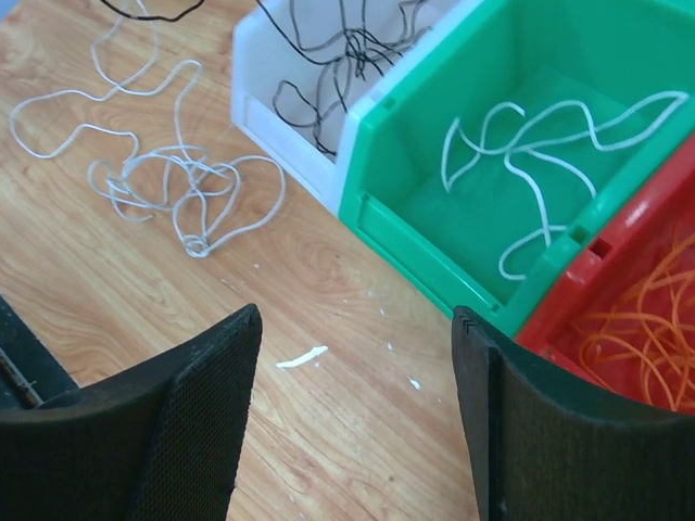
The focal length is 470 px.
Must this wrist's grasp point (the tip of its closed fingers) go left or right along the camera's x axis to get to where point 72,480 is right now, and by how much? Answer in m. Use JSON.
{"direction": "left", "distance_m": 0.037}

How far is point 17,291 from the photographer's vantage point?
0.389 metres

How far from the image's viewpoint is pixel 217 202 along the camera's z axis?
1.155 feet

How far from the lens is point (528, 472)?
76 mm

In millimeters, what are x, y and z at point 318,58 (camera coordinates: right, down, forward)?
(-20, -143, 330)

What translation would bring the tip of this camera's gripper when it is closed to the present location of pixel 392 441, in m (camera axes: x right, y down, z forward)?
(0.021, 0.080, 0.103)

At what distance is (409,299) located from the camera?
0.909 ft

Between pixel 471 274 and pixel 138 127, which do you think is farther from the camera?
pixel 138 127

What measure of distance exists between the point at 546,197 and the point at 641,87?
0.077 m

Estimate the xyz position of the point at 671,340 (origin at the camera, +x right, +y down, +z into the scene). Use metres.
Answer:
(0.146, 0.036, 0.200)

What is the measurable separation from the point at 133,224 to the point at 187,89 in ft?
0.405

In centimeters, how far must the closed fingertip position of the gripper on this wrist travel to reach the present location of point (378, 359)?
12.8

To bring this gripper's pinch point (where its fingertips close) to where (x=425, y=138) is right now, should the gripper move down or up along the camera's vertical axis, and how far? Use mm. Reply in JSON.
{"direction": "up", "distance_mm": 88}

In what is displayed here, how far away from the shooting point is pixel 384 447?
253mm

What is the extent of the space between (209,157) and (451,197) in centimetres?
19.6

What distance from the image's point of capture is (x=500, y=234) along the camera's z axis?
0.268 m

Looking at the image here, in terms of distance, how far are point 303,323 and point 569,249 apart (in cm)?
16.9

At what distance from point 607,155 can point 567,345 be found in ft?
0.401

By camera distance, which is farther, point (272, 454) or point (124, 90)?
point (124, 90)

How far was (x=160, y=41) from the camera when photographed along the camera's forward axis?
1.451 feet

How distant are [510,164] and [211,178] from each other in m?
0.220

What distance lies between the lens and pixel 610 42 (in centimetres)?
24.3

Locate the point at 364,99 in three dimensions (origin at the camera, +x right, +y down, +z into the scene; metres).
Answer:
(0.009, -0.083, 0.239)

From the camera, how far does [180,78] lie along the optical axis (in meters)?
0.415

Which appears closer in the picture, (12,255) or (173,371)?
(173,371)

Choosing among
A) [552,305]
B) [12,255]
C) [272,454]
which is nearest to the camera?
[552,305]

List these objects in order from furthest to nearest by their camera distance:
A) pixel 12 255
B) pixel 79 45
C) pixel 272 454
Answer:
pixel 79 45 > pixel 12 255 > pixel 272 454
